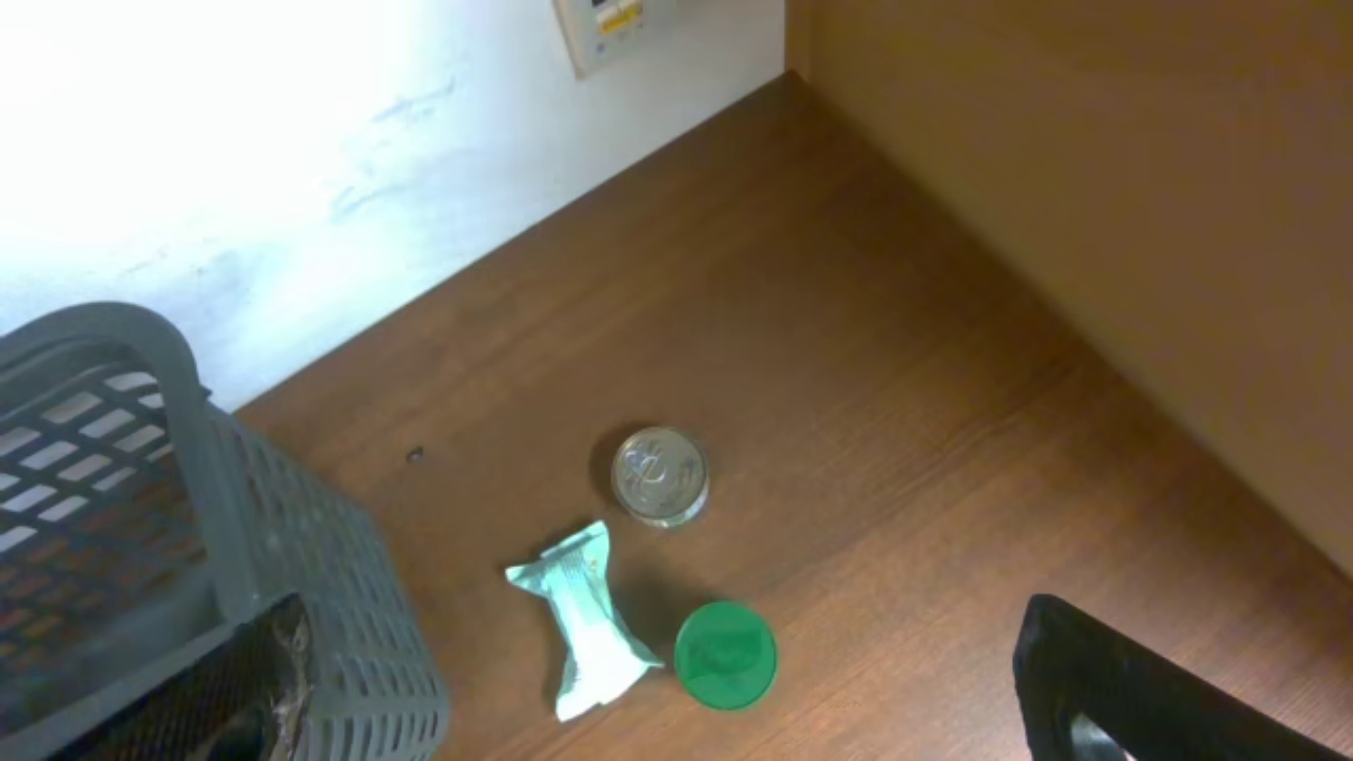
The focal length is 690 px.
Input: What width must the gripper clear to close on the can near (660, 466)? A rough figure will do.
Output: 3 inches
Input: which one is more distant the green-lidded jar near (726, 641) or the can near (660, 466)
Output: the can
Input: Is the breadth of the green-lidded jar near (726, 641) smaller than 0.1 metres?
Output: yes
